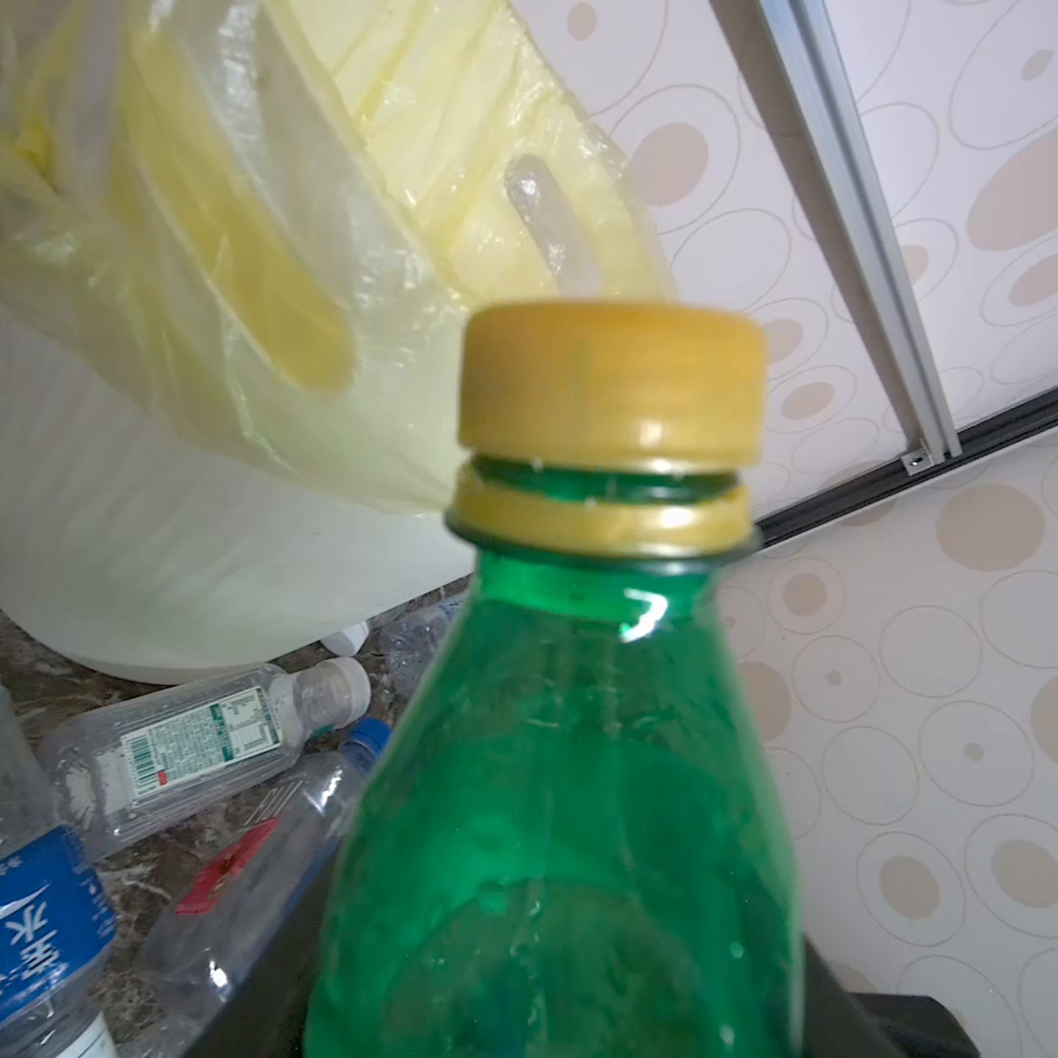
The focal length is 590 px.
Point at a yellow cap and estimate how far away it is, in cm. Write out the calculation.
Location: (607, 350)
Opposite edges: (462, 379), (762, 393)
Span in the image = √((762 − 462)² + (393 − 379)²) = 300 px
Physical span ≈ 3.3 cm
Distance = focal length × physical span ÷ span in the image = 590 × 3.3 ÷ 300 = 6.5 cm
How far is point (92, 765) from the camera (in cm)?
24.8
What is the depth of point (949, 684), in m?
0.691
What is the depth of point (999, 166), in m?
0.460
